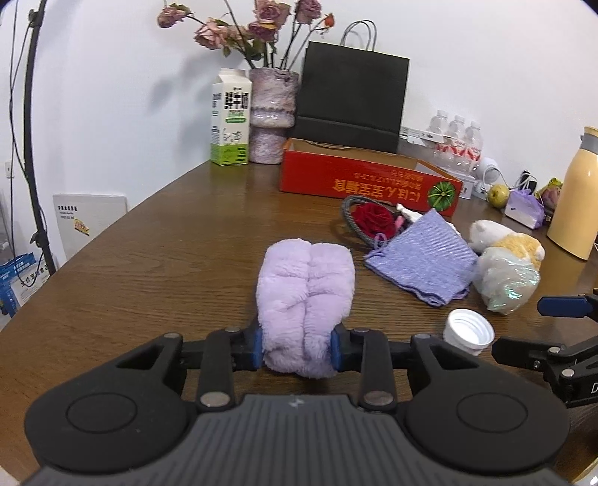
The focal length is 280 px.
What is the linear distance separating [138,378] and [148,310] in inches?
5.34

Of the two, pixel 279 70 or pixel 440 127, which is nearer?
pixel 279 70

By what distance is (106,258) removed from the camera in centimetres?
22.8

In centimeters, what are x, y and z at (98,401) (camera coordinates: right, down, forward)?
(-4.8, 3.7, 4.7)

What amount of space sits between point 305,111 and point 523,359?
2.094ft

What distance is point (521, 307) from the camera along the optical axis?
22.5cm

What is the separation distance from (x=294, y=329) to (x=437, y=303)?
0.503 feet

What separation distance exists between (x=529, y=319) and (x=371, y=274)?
7.21 inches

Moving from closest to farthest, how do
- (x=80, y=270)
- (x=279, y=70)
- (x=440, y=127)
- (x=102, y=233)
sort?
(x=80, y=270) < (x=102, y=233) < (x=279, y=70) < (x=440, y=127)

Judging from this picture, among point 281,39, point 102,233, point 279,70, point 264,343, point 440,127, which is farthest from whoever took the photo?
point 440,127

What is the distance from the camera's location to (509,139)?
0.68 meters

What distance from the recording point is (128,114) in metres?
0.69

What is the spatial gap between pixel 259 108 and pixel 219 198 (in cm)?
31.2

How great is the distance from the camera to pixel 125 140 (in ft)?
2.40

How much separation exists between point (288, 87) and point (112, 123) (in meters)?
0.60

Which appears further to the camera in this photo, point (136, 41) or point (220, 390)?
point (136, 41)

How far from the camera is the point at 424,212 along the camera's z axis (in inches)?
18.33

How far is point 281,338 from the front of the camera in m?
0.12

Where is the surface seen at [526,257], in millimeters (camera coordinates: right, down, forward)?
(246, 9, 225)

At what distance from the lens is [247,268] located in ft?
0.80

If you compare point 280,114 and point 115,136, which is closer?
point 280,114

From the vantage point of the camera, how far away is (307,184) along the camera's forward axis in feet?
1.48

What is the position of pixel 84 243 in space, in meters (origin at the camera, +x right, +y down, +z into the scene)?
(-0.865, -0.027, 0.892)
